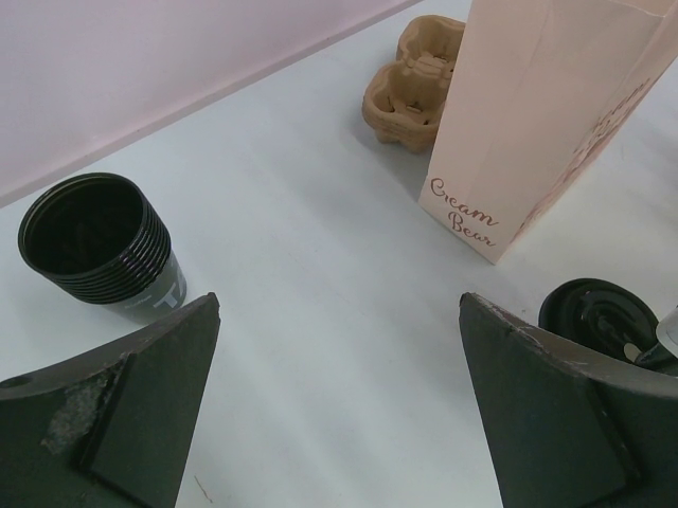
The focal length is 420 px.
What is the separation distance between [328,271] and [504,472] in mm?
331

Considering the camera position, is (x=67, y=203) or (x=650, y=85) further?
(x=650, y=85)

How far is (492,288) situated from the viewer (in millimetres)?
430

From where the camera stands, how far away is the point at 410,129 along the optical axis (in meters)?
0.46

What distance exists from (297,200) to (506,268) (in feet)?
0.80

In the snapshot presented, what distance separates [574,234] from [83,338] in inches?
20.68

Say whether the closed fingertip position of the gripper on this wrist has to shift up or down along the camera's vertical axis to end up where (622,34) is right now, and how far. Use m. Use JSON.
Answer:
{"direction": "up", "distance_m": 0.140}

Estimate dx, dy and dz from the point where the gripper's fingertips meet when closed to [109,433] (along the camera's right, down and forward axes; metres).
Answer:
(-0.044, 0.017, -0.069)

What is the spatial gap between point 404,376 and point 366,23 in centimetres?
54.4

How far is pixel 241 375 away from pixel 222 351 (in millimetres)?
29

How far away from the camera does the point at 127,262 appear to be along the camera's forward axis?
291 millimetres

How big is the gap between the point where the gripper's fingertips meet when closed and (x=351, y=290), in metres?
0.28

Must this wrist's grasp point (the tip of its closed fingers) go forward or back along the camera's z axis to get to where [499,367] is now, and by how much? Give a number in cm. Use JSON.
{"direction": "back", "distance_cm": 3.6}

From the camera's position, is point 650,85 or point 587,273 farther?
point 587,273

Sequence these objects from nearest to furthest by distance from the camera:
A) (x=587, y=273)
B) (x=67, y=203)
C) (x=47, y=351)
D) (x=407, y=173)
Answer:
(x=67, y=203) → (x=47, y=351) → (x=587, y=273) → (x=407, y=173)

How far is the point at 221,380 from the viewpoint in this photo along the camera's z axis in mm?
377

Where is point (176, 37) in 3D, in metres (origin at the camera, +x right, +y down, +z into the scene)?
(-0.193, -0.255, 0.475)

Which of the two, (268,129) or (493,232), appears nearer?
(493,232)

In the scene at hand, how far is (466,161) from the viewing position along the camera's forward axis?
37.4 centimetres

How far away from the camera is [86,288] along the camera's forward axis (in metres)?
0.29

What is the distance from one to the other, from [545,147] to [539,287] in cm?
17.9

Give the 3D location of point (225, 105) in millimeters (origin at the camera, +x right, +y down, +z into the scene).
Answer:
(-156, -202, 547)

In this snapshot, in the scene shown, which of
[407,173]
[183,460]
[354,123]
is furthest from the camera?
[354,123]

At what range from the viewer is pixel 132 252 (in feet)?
0.95

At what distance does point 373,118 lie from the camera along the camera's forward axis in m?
0.47

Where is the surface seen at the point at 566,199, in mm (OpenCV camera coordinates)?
(265, -68, 488)

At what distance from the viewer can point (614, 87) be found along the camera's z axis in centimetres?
24.5
